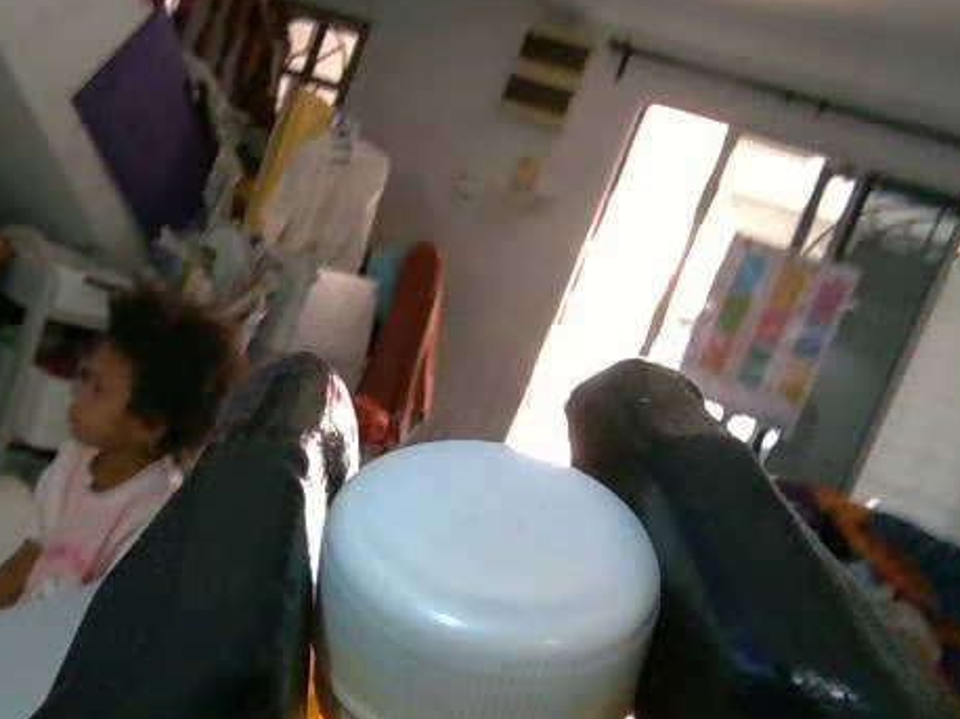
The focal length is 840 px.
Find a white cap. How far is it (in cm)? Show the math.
Pixel: (489, 579)
Edge pixels: (319, 581), (637, 672)
Size in the image = √((637 - 319)² + (672 - 581)²) = 331 px
Actual size ≈ 2.6 cm
Distance from the camera = focal length · actual size / size in the image = 840 · 2.6 / 331 = 6.6 cm
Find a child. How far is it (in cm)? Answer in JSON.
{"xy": [154, 384], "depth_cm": 104.1}
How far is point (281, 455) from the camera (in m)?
0.074
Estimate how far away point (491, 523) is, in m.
0.070
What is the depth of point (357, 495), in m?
0.073
